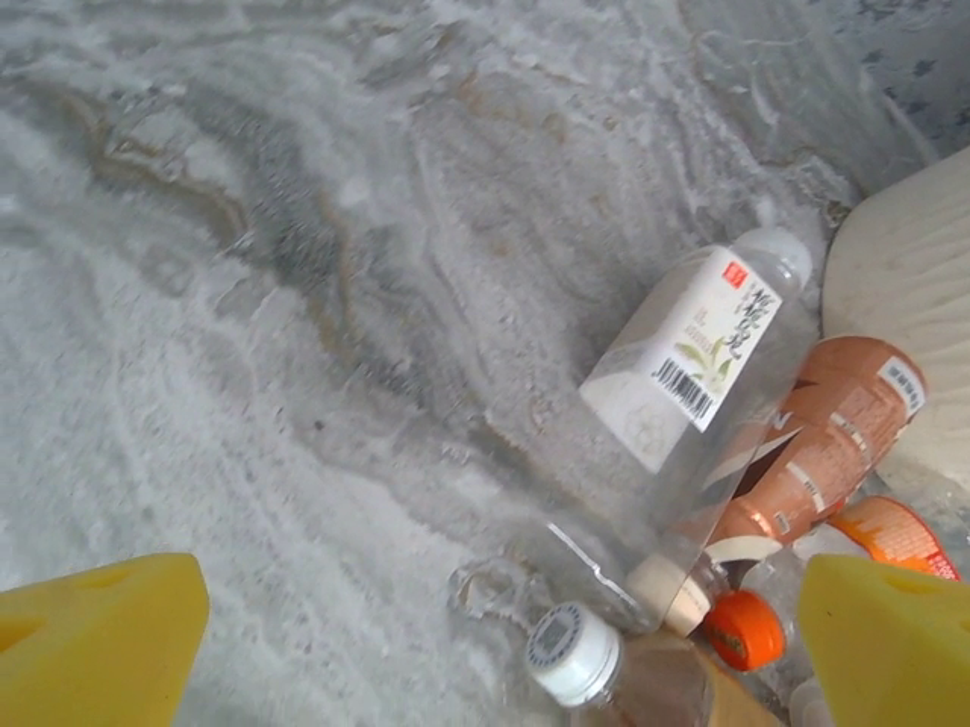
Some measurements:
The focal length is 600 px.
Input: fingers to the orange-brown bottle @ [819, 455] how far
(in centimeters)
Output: 20.6 cm.
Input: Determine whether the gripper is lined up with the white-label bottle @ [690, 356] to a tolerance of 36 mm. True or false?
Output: False.
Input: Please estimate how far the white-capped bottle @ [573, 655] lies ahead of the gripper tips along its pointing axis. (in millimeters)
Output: 66 mm.
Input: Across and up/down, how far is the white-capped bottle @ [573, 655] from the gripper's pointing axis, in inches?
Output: Right: 1.0 in; down: 3.9 in.
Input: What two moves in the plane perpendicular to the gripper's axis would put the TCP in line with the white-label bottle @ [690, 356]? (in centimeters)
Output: Right: 7.5 cm; down: 2.6 cm.
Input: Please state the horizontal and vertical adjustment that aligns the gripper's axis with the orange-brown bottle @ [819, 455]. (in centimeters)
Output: Right: 13.4 cm; down: 7.0 cm.
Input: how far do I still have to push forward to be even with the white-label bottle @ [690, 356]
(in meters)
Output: 0.144 m.
